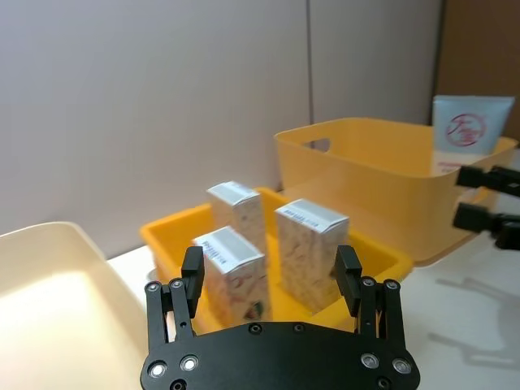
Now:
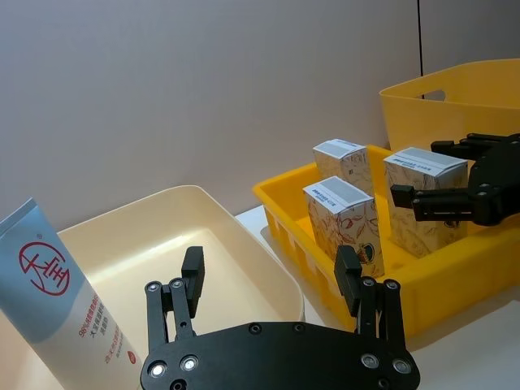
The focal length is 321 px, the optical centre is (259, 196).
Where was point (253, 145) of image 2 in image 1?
[143, 179]
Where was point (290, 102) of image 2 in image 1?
[187, 137]
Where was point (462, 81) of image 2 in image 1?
[344, 133]
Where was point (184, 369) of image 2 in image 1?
on the gripper
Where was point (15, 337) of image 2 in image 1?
out of view
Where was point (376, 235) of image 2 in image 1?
[266, 292]
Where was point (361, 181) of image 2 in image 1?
[254, 227]
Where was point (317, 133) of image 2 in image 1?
[213, 170]
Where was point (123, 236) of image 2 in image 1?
out of view
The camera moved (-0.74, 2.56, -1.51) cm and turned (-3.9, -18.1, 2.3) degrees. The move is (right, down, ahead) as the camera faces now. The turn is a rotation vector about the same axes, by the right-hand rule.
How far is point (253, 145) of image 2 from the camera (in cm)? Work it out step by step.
Same point in image 1: (143, 179)
Lens distortion: small
Corrected for the turn = (143, 179) rotated by (3.9, 18.1, -2.3) degrees = (248, 161)
Shift in y = 161 − 145 = 16 px
Pixels from centre = 161 − 196 = -35 px
Depth = (focal length × move down − pixels from centre × move ahead) / shift = (321 × 2.56 − (-35) × (-1.51)) / 16 = (821.76 − 52.85) / 16 = 768.91 / 16 = 48.1 cm
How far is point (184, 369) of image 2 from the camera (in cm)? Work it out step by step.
Same point in image 1: it moves with the camera, so can't triangulate
Depth ≈ 11.2 cm
